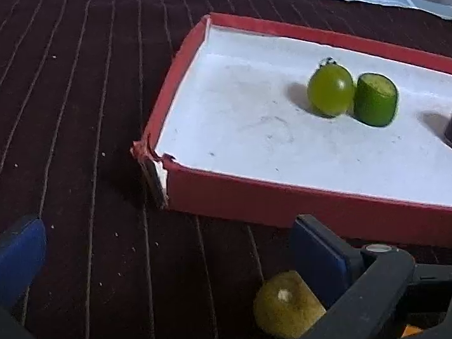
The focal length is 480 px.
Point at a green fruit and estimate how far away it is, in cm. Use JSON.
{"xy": [330, 89], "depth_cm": 29.9}
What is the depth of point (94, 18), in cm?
42.5
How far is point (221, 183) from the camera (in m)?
0.201
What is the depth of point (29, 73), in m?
0.326
